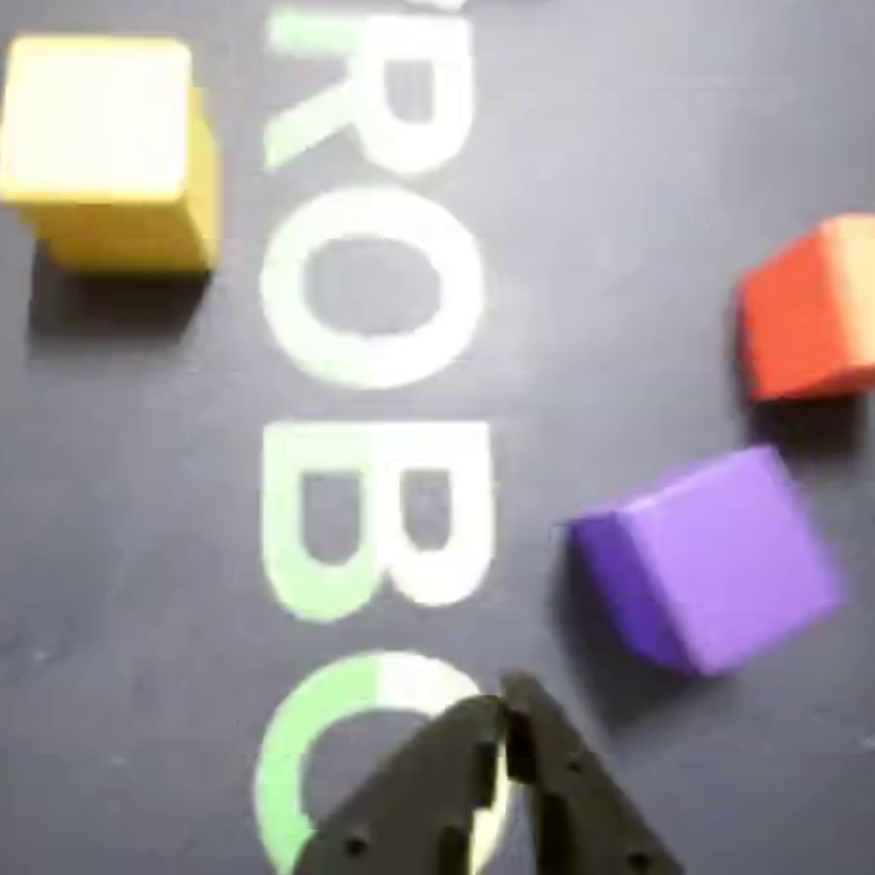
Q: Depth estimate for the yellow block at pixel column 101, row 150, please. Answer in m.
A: Somewhere near 0.086 m.
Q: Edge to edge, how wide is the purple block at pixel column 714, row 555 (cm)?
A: That'd be about 3.6 cm.
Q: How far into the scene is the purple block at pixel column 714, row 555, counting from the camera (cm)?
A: The camera is 9.6 cm from the purple block at pixel column 714, row 555.
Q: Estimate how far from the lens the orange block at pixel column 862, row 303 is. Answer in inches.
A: It's roughly 4.1 in from the lens.
